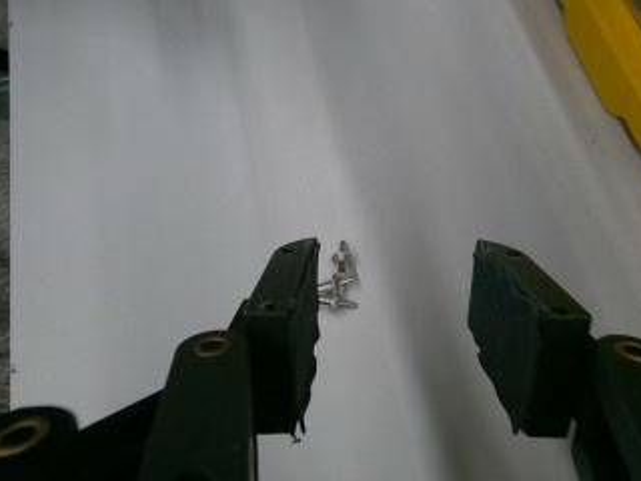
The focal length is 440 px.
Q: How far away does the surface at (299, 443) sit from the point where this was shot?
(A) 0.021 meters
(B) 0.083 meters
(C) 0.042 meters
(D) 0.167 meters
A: D
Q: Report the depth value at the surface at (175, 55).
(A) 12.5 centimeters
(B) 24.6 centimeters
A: B
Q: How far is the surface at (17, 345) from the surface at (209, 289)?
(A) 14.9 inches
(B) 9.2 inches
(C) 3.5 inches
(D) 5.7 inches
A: C
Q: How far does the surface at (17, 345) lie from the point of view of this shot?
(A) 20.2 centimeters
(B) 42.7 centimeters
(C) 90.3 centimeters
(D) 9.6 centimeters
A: A
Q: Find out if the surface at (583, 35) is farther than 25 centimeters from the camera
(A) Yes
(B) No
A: B
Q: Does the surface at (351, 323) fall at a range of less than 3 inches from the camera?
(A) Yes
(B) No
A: B
